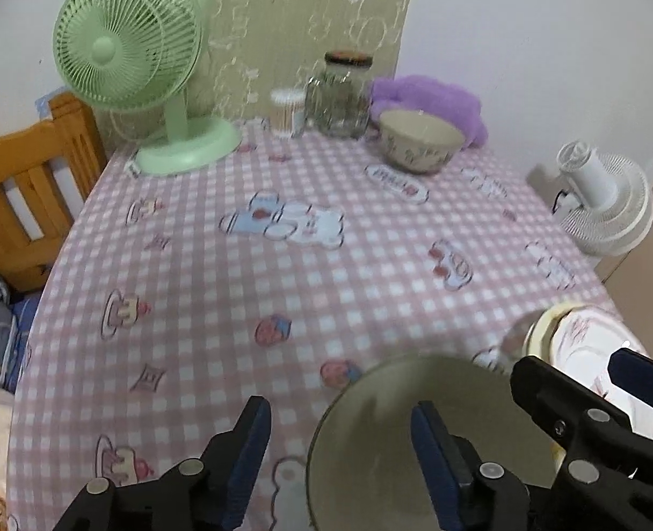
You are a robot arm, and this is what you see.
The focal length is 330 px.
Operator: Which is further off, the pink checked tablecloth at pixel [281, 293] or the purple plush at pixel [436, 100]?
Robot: the purple plush
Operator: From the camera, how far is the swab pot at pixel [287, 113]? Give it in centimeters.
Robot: 47 cm
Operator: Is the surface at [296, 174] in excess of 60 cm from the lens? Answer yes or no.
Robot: no
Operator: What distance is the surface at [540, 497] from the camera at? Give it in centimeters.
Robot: 5 cm
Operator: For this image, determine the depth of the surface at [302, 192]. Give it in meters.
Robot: 0.40 m
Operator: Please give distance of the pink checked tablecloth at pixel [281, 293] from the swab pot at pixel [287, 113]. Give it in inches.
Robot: 12 in
